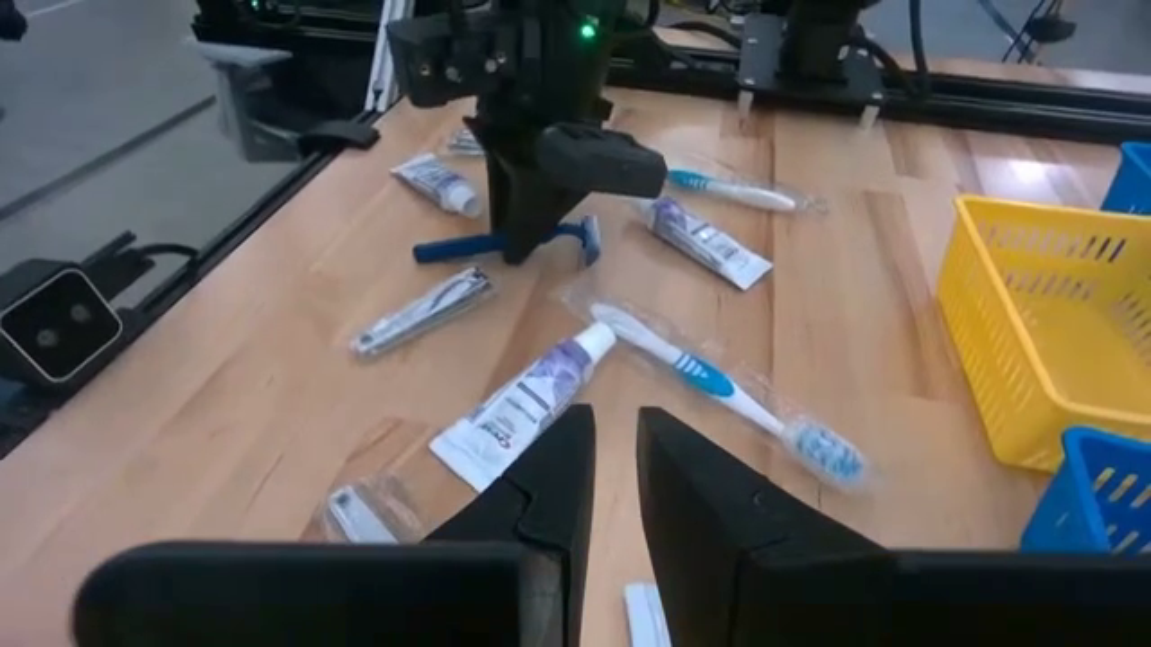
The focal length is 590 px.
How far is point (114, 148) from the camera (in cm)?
201.5
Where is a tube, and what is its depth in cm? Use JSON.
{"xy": [490, 437], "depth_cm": 26.0}
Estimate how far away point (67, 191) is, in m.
1.815
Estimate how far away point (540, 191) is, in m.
0.319
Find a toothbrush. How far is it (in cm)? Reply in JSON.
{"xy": [820, 450], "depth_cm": 24.7}
